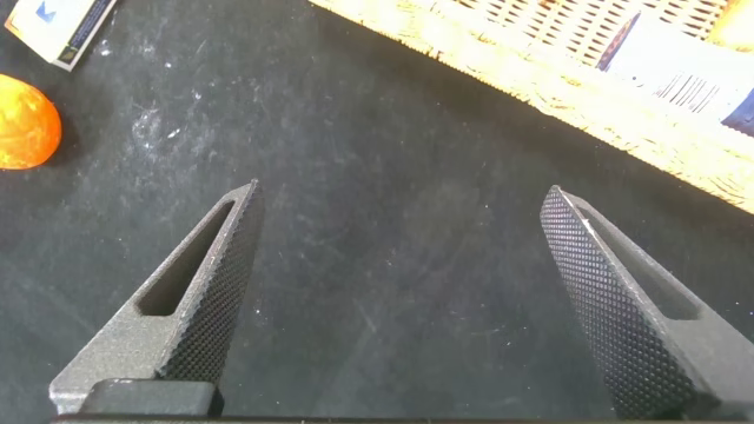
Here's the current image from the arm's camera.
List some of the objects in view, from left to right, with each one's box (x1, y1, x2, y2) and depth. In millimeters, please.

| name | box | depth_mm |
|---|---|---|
| white cardboard box | [5, 0, 117, 71] | 315 |
| woven wicker basket | [311, 0, 754, 213] | 193 |

